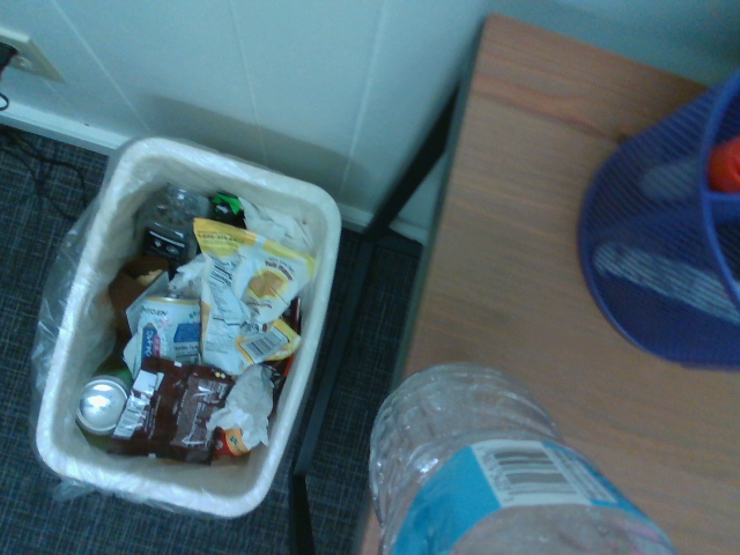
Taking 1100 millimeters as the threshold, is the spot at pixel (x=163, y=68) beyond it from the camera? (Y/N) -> N
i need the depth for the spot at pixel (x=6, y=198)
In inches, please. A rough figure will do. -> Approx. 39 inches
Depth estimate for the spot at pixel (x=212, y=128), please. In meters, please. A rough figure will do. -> Approx. 0.79 meters
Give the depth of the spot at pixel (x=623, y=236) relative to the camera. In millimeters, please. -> Approx. 287 millimeters
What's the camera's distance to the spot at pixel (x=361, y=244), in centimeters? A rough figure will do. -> Approx. 102 centimeters
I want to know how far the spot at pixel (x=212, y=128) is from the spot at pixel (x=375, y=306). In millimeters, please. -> Approx. 386 millimeters
